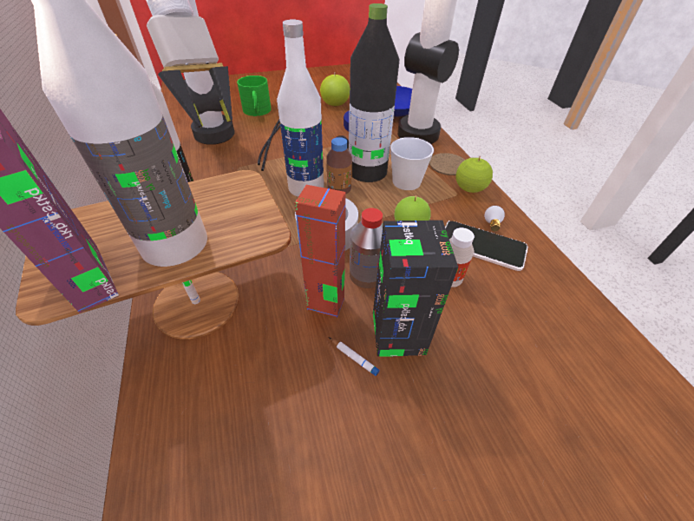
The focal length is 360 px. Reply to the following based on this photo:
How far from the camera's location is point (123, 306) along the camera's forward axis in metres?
0.914

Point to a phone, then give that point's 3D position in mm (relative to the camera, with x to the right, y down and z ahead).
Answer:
(494, 247), at (262, -24, 638)

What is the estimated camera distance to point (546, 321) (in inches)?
21.35

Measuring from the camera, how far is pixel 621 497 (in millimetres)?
389

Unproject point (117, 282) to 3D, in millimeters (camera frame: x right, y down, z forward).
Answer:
(-247, 24, 385)

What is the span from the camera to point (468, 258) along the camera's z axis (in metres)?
0.539

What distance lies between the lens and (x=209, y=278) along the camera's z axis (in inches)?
22.86

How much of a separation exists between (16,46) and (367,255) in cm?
78.9

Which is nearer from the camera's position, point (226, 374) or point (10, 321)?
point (226, 374)

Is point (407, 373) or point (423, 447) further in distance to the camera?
point (407, 373)

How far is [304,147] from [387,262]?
1.191 ft

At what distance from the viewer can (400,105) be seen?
1033 millimetres

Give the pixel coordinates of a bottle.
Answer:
(366, 248)

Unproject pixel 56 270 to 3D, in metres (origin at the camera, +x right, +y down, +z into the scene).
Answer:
(-0.258, 0.009, 0.319)

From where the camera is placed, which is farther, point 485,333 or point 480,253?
point 480,253

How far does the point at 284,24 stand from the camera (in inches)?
21.24

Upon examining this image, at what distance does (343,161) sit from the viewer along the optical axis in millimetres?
693

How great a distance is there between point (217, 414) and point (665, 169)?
8.843 feet

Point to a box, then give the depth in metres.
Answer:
[411, 286], 0.385 metres

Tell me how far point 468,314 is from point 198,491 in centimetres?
41.8
